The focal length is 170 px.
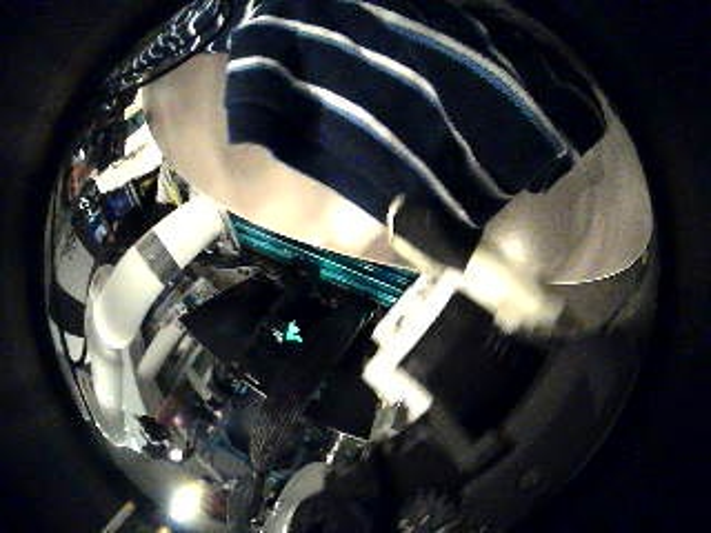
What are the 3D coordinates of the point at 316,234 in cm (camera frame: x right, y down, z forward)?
(-2.5, -2.1, 12.2)

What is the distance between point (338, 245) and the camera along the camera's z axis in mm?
121

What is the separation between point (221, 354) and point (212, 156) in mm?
262

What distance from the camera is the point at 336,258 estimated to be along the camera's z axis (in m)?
0.240

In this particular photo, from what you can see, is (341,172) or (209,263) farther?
(209,263)

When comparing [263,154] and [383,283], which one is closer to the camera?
[263,154]

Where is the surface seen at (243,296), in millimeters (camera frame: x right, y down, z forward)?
(-223, 71, 311)

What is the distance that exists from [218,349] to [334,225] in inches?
10.55

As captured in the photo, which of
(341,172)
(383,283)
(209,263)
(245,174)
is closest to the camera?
(341,172)

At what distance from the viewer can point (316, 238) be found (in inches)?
4.92

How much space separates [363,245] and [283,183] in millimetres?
68

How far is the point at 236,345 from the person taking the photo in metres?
0.220

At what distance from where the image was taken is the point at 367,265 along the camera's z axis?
0.226 meters

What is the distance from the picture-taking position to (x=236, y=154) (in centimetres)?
9.4

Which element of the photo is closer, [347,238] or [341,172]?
[341,172]

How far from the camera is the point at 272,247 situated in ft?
0.930

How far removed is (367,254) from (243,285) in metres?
0.340

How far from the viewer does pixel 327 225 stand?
11.1 cm

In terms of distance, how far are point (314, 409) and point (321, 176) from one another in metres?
0.271

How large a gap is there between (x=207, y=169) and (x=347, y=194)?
5.71 inches

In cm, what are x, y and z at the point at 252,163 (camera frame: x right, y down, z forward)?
(-6.8, -6.9, 9.6)

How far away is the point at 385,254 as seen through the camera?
0.359 ft

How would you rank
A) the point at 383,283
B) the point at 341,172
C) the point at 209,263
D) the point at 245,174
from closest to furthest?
the point at 341,172
the point at 245,174
the point at 383,283
the point at 209,263
